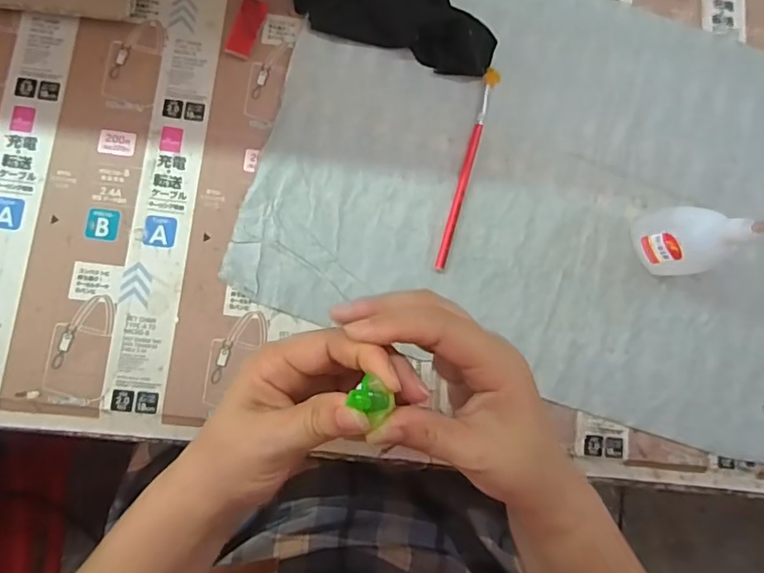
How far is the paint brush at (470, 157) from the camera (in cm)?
36.7
